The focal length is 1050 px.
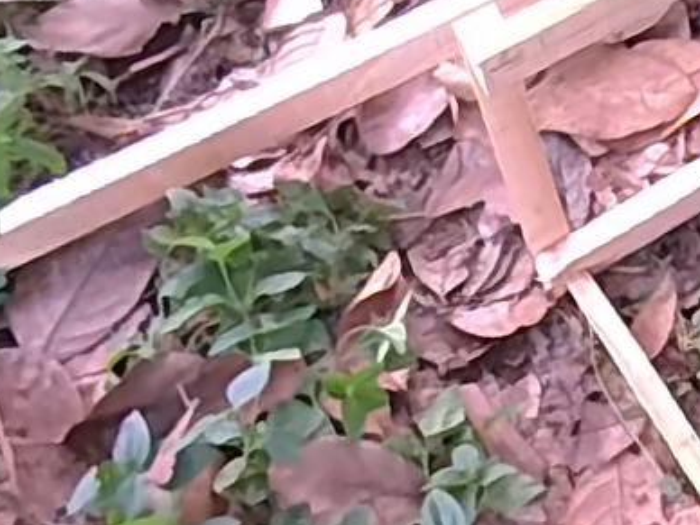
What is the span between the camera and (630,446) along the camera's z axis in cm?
63.7

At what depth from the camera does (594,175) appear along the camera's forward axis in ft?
2.42

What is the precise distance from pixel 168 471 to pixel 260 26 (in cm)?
41.4

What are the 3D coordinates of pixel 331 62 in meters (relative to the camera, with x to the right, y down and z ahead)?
(-0.012, -0.147, 0.777)

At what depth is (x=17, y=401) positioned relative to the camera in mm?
727

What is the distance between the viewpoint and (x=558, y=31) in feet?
1.63

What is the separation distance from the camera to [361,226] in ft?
2.47

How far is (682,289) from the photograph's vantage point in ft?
2.20

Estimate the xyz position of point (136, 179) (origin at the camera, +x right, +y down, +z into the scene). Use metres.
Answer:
(-0.138, -0.058, 0.750)

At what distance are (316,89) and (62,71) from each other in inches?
7.95

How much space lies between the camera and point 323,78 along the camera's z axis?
769mm

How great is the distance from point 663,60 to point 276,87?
284 millimetres

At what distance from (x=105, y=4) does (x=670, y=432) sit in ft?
1.86

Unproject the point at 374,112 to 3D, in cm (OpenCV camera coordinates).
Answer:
(2.0, -11.7, 82.6)

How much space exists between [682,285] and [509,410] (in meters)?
0.14

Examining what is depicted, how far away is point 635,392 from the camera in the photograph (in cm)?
64.1

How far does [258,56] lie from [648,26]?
31.9 centimetres

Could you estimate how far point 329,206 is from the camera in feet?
2.52
